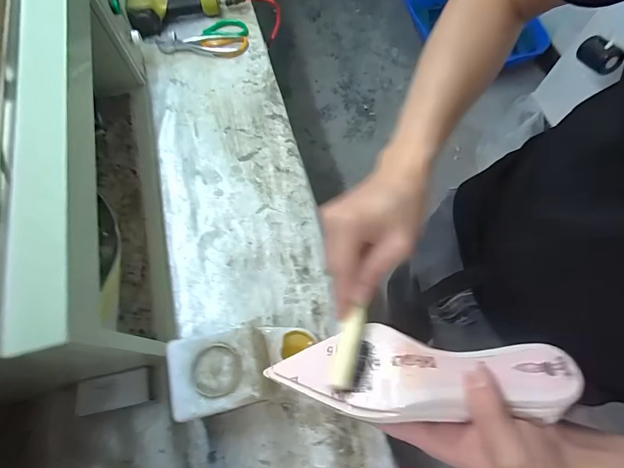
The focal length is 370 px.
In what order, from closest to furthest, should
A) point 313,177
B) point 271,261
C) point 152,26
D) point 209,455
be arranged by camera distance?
point 209,455 → point 271,261 → point 152,26 → point 313,177

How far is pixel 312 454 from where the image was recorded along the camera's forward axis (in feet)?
1.745

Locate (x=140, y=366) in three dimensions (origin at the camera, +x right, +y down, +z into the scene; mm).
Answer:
(-262, 202, 557)

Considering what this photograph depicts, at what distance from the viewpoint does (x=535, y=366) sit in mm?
289

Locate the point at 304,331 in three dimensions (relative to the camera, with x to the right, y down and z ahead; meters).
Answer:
(-0.012, 0.149, 0.562)

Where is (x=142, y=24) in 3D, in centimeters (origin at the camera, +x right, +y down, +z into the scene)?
(-36.5, -45.0, 78.7)

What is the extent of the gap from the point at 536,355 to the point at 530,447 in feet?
0.237

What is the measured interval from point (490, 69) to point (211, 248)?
493 millimetres

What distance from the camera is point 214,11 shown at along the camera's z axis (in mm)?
832

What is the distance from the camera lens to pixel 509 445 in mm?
249

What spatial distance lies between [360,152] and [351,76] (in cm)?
38.5

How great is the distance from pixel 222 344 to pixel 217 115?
0.479 m

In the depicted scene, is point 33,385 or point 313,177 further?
point 313,177

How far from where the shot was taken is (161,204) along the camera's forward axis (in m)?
0.675

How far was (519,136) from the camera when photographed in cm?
133.3

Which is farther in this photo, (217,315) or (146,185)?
(146,185)

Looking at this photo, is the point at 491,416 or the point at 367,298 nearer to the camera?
the point at 491,416

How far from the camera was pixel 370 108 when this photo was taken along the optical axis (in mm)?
1528

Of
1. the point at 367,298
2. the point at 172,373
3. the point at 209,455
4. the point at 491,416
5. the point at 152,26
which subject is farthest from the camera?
the point at 152,26

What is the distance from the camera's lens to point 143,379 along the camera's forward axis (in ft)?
1.819

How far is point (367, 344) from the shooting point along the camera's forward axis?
303mm

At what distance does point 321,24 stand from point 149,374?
5.416 ft

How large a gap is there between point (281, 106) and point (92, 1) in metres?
0.359
